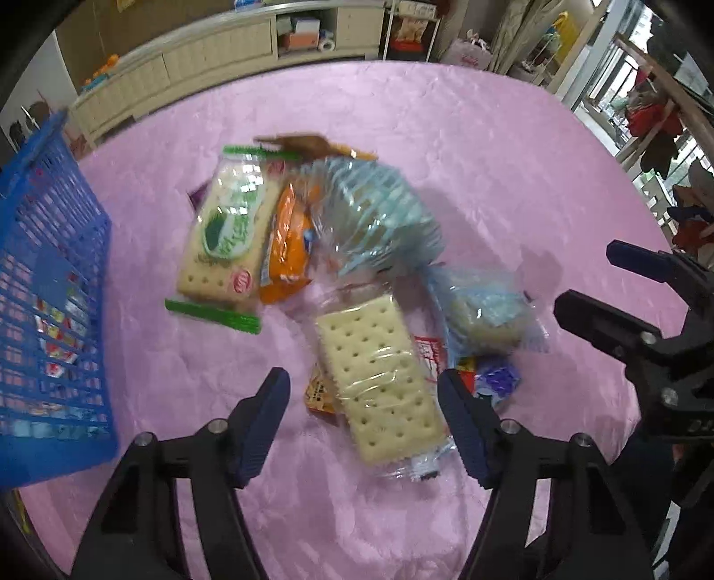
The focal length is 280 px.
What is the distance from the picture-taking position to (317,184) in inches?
5.79

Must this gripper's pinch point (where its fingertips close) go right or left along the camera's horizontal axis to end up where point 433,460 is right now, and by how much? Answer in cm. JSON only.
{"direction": "right", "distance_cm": 3.3}

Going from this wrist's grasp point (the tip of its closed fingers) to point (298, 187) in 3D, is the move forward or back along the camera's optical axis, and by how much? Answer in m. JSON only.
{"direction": "forward", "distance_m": 0.026}

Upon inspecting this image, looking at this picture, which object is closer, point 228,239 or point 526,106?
point 228,239

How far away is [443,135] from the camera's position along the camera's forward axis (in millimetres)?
230

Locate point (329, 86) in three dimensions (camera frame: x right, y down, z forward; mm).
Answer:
(-39, -254, 251)

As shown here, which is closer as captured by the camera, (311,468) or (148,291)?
(311,468)

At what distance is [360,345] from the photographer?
12.1 centimetres

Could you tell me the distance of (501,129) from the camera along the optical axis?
10.04 inches

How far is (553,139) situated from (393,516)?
1.534 feet

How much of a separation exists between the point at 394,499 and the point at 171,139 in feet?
1.22

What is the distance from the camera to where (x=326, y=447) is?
129 mm

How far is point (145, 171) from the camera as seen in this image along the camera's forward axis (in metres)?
0.19

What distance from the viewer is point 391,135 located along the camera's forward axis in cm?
22.0

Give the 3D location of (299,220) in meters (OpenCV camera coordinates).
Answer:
(-0.037, -0.047, 0.153)

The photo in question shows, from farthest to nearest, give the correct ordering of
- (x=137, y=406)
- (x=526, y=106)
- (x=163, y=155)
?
1. (x=526, y=106)
2. (x=163, y=155)
3. (x=137, y=406)

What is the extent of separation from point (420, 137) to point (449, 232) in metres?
0.12

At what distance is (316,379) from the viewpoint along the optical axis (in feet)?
0.45

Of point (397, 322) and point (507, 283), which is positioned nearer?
point (397, 322)

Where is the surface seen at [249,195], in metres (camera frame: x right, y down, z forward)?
(-0.072, -0.067, 0.156)

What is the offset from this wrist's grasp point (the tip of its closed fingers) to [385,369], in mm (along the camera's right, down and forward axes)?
(11, -4, -15)

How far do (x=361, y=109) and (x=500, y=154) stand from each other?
6.01 inches

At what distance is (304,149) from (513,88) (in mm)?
461

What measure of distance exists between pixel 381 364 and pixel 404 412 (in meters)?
0.02

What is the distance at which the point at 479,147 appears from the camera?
231mm

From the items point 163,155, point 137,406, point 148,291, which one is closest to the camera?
point 137,406

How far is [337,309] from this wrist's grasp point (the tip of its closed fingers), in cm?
3.8
